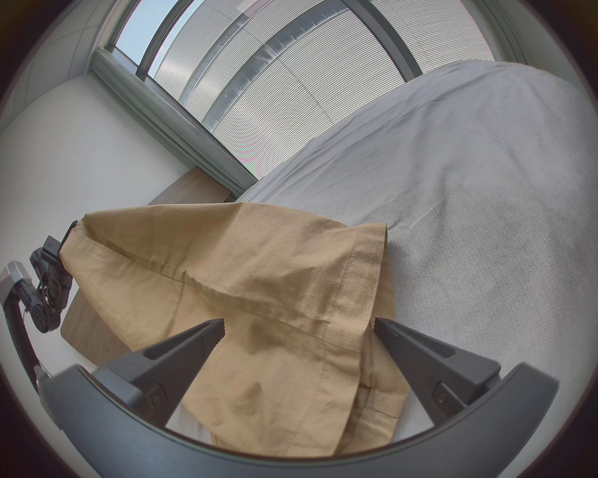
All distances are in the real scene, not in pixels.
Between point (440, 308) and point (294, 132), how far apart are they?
126.8cm

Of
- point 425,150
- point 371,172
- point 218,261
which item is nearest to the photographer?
point 218,261

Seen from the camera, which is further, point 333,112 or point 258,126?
point 258,126

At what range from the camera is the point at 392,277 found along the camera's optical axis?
4.41 inches

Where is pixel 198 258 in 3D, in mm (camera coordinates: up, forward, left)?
(-22, 163, 112)

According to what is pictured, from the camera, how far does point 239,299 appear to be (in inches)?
4.42

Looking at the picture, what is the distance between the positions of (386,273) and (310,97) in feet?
3.990

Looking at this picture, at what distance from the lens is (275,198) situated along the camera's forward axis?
482 millimetres

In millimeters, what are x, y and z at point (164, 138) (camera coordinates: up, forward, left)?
(850, 967, 1127)

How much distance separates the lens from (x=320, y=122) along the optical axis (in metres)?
0.963

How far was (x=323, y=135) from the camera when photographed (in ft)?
2.442

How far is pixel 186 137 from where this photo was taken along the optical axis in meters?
0.961

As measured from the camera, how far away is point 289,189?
17.59 inches

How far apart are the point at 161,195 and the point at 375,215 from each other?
128.4cm

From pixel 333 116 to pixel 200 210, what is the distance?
1148 millimetres

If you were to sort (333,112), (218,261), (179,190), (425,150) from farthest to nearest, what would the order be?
(179,190)
(333,112)
(425,150)
(218,261)

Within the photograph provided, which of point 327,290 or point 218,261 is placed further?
point 218,261

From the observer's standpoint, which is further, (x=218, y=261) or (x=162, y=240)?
(x=162, y=240)

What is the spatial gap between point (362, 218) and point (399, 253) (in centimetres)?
6.7

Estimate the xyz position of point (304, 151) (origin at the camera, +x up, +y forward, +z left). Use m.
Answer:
(0.442, 0.753, -0.033)

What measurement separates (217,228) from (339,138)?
507 mm

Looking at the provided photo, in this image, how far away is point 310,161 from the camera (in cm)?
50.5

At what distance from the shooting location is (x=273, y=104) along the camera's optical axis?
2.993ft
